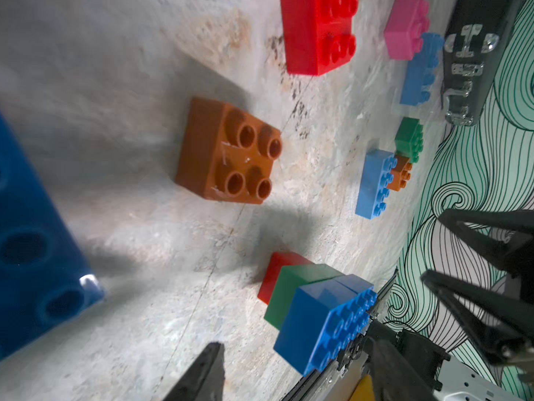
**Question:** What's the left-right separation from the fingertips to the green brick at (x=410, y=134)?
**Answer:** right 14.1 centimetres

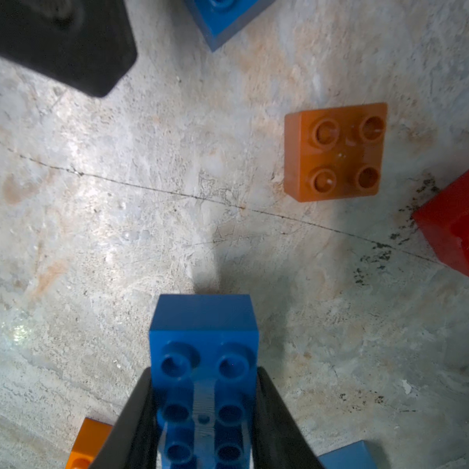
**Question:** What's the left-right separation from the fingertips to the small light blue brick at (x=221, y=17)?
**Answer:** right 0.7 centimetres

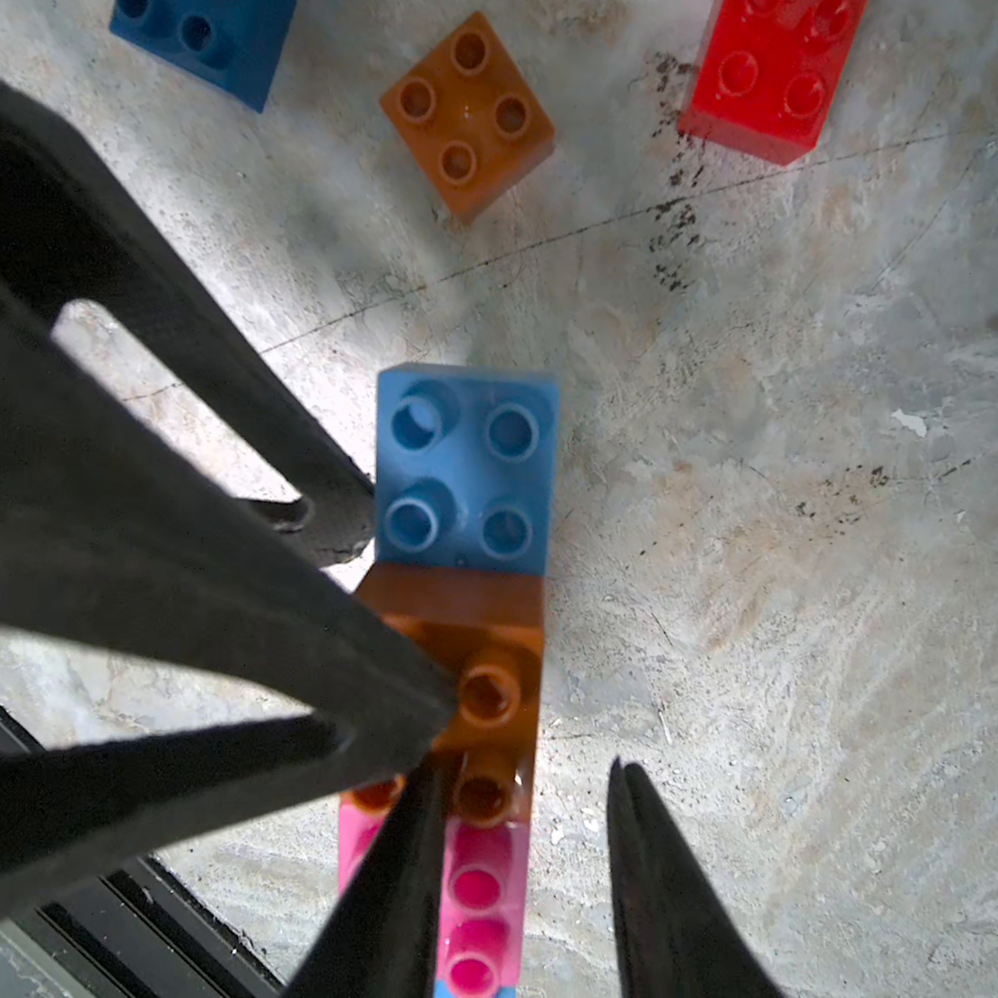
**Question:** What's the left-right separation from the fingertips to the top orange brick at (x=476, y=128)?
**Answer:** left 0.9 centimetres

